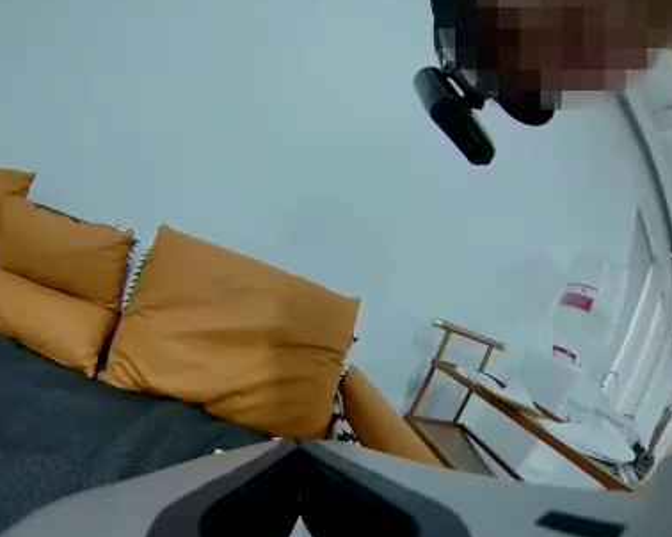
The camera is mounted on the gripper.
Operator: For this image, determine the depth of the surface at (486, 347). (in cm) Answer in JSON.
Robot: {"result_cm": 105.8}
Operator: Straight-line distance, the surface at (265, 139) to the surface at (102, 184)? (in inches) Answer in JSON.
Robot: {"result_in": 18.2}
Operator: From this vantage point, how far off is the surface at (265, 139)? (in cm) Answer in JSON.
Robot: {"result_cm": 69.4}
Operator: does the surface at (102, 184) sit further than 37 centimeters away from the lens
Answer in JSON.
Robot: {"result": true}
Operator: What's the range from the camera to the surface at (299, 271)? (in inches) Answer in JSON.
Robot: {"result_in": 30.2}
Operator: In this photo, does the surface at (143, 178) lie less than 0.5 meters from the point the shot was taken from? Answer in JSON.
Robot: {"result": false}
